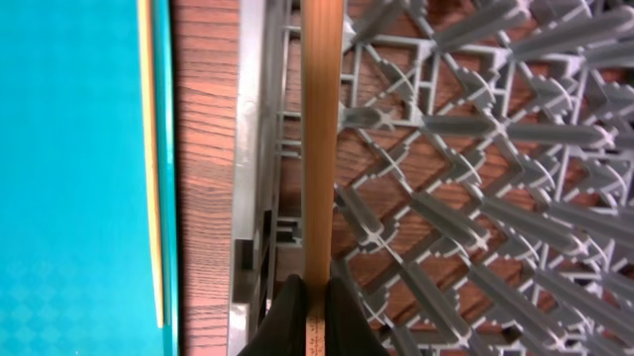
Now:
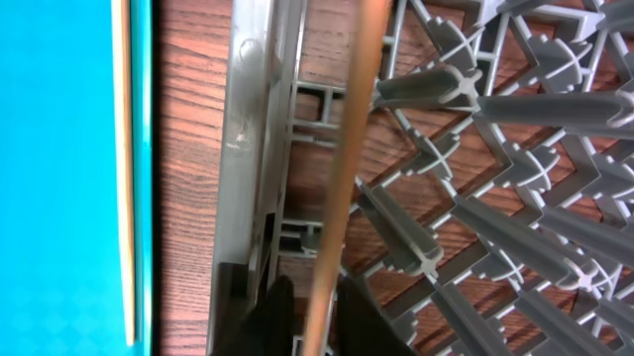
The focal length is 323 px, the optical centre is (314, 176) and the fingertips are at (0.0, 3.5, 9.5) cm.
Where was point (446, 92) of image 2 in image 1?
[373, 121]
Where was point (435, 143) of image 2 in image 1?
[390, 152]
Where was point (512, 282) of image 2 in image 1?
[464, 259]
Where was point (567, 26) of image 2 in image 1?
[487, 58]
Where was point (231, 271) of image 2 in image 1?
[242, 247]
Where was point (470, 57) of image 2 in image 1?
[409, 88]
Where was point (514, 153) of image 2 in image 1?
[453, 157]
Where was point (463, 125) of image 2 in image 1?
[412, 137]
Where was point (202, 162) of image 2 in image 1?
[212, 176]
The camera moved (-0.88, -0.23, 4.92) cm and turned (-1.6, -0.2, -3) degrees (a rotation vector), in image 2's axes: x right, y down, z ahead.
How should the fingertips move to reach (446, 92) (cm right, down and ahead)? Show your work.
Same point in image 1: (373, 121)
Lens distortion: small
Without the rotation = (373, 121) rotated by (1.6, 0.2, 3) degrees = (378, 115)
Parallax in x = 378 - 446 = -68 px
Pixels from centre = 378 - 314 = 64 px
Depth = (focal length * move right - pixels from centre * move ahead) / parallax = (323 * (-0.88) - 64 * 4.92) / (-68) = (-284.24 - 314.88) / (-68) = -599.12 / (-68) = 8.8 cm
Right of the camera = (x - centre x) * depth / focal length = (446 - 314) * 8.8 / 323 = 3.6 cm
Down from the camera = (y - centre y) * depth / focal length = (92 - 176) * 8.8 / 323 = -2.3 cm
From the fingertips = (right, down, depth) - fingertips = (3.6, -2.3, 8.8) - (0.0, 3.5, 9.5) = (3.6, -5.8, -0.7) cm
Between the fingers? no
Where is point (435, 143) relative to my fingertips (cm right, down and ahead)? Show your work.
Same point in image 1: (390, 152)
Lens distortion: small
Without the rotation = (390, 152) rotated by (1.6, 0.2, 3) degrees = (393, 147)
Parallax in x = 393 - 435 = -42 px
Pixels from centre = 393 - 314 = 79 px
Depth = (focal length * move right - pixels from centre * move ahead) / parallax = (323 * (-0.88) - 79 * 4.92) / (-42) = (-284.24 - 388.68) / (-42) = -672.92 / (-42) = 16.0 cm
Right of the camera = (x - centre x) * depth / focal length = (435 - 314) * 16.0 / 323 = 6.0 cm
Down from the camera = (y - centre y) * depth / focal length = (143 - 176) * 16.0 / 323 = -1.6 cm
From the fingertips = (right, down, depth) - fingertips = (6.0, -1.6, 16.0) - (0.0, 3.5, 9.5) = (6.0, -5.1, 6.5) cm
Between the fingers? no
